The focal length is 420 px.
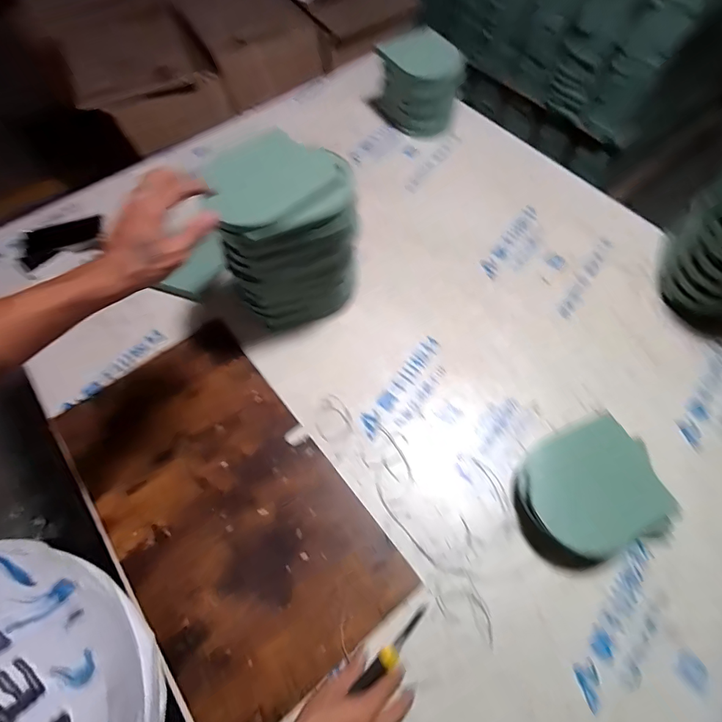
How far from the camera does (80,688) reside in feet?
0.84

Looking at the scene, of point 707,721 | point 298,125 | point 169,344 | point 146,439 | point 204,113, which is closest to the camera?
point 707,721

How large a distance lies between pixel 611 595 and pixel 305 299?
630mm

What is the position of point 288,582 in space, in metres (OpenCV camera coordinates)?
(-0.101, 0.309, 0.582)

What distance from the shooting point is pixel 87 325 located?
0.78m

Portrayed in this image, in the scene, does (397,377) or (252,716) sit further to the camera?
(397,377)

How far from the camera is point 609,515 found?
56.1 cm

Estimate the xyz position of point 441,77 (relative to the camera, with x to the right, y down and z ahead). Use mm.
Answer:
(175, -612, 901)

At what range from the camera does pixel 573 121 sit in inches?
56.64

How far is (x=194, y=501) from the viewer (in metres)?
0.62

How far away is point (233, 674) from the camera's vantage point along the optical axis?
53.0cm

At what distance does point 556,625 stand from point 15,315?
0.71 meters

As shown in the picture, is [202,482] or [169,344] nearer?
[202,482]

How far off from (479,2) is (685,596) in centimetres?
170.2

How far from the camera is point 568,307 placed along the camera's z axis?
0.77 meters

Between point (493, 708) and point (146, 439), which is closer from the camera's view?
point (493, 708)

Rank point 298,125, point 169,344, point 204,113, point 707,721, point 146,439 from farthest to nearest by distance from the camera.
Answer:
point 204,113 → point 298,125 → point 169,344 → point 146,439 → point 707,721

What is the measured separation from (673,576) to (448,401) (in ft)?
1.32

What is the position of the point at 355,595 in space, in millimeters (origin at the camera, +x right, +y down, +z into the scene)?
(-7, 323, 576)

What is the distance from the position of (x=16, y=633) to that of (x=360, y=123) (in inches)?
44.76

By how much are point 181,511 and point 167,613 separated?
13.0 centimetres

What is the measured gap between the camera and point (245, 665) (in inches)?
21.06

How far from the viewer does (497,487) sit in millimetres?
629
